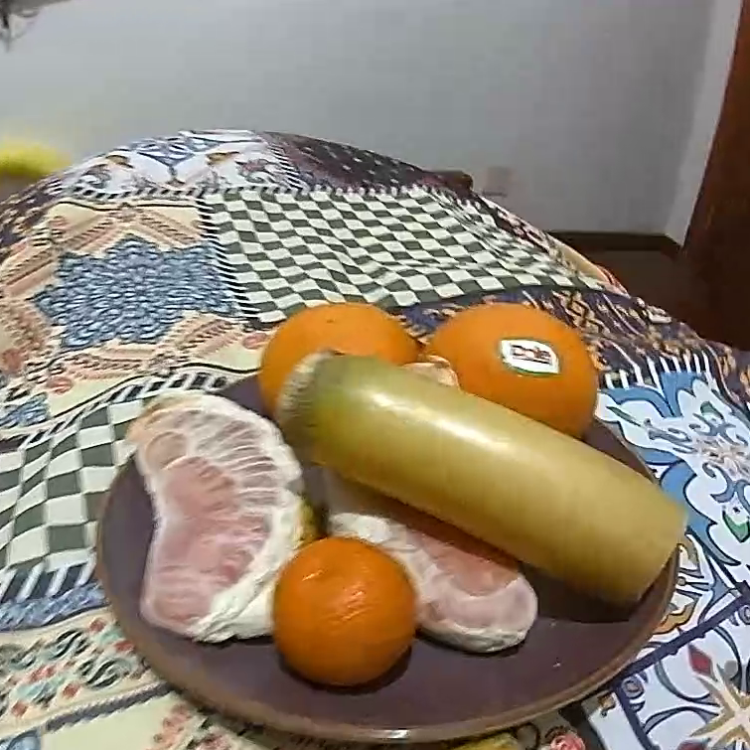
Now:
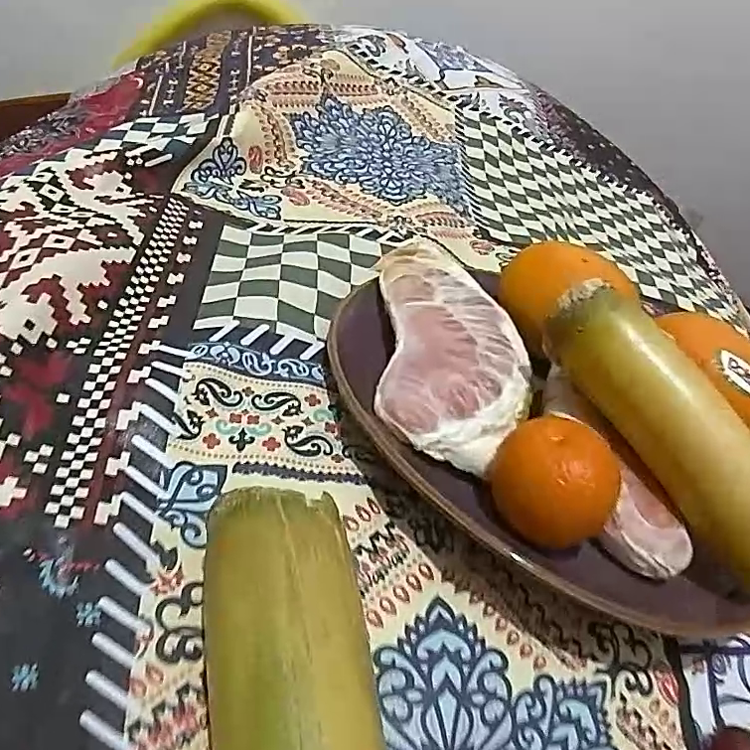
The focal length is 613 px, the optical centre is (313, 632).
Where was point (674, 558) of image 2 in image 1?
[515, 621]
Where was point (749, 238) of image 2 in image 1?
[560, 168]
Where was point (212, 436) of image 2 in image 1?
[18, 704]
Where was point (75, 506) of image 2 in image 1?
out of view
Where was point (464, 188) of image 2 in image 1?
[224, 282]
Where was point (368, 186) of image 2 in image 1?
[126, 334]
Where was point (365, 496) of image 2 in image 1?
[172, 705]
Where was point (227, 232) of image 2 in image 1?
[1, 462]
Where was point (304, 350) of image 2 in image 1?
[80, 573]
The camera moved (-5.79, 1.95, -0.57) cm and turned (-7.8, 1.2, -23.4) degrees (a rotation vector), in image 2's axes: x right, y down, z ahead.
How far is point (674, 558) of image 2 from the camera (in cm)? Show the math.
Match in image 1: (515, 621)
Lens distortion: too large to triangulate
Estimated depth ≈ 16.1 cm
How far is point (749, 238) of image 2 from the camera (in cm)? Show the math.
Match in image 1: (560, 168)
Lens distortion: too large to triangulate
Estimated depth ≈ 115.5 cm
